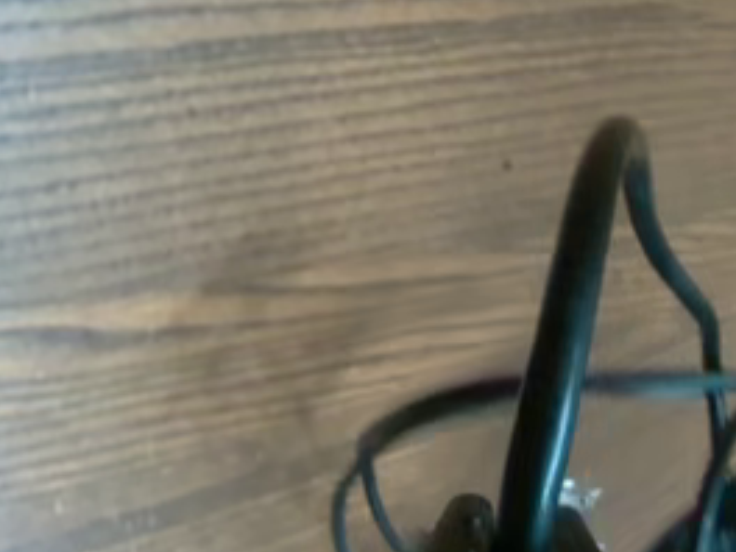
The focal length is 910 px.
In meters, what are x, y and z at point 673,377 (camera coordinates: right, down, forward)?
(0.183, 0.062, 0.526)

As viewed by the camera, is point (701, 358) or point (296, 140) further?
point (701, 358)

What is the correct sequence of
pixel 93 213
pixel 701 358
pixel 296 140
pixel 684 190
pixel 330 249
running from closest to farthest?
pixel 93 213, pixel 296 140, pixel 330 249, pixel 684 190, pixel 701 358

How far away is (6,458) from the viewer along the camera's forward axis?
0.285 m

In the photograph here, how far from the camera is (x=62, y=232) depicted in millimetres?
278

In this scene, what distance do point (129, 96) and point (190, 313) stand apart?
7.4cm

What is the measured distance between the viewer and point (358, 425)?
0.374m

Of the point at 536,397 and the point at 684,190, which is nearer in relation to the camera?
the point at 536,397

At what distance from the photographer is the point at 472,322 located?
1.335 feet

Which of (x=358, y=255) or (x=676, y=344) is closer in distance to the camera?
(x=358, y=255)

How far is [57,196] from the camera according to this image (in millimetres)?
275

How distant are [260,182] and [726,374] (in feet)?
1.206

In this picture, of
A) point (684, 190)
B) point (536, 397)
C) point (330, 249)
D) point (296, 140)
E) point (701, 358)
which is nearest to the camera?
point (536, 397)

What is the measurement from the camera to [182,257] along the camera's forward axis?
305 millimetres

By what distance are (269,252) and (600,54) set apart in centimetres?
20.0

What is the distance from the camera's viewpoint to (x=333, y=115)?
33.0 cm

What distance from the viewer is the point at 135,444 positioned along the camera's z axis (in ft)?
1.020

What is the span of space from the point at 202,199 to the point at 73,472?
0.092 m

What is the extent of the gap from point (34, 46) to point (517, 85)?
0.202 metres

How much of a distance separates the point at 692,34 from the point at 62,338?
0.360m

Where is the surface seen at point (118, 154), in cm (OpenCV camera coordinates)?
(-7.2, -3.6, 28.3)

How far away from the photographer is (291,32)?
1.018 feet

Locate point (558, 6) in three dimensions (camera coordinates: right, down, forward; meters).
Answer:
(0.086, -0.121, 0.395)
